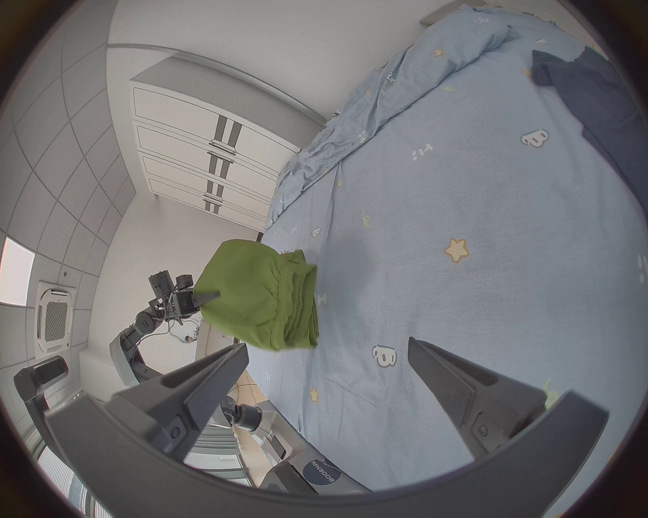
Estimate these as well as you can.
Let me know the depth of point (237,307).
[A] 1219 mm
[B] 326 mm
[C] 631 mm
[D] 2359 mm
B

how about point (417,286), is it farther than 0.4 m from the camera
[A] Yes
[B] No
B

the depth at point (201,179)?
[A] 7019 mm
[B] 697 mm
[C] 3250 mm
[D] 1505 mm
D

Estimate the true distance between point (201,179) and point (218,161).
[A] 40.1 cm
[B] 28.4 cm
A

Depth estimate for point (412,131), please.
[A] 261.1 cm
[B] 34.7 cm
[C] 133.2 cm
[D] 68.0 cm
B

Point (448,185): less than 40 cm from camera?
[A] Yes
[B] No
A

